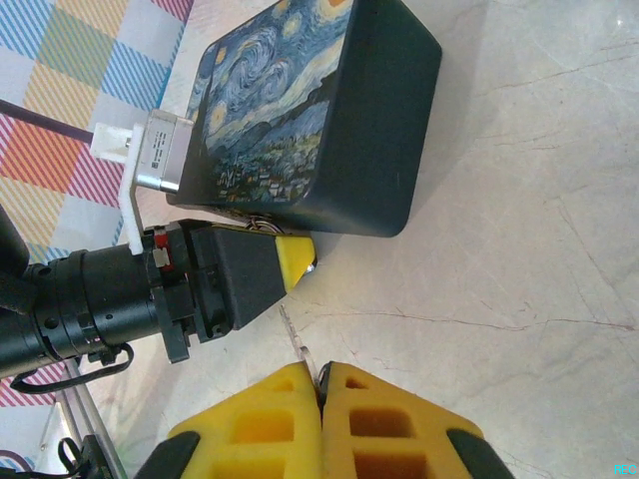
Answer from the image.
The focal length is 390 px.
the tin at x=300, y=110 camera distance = 18.9cm
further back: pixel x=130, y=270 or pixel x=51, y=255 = pixel x=51, y=255
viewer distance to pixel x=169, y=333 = 19.5cm
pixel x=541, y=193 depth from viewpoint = 17.3cm
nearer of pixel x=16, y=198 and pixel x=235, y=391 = pixel x=235, y=391
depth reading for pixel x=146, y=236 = 21.7cm
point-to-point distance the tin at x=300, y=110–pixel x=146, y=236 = 10.9cm
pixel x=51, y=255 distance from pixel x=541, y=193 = 69.1cm
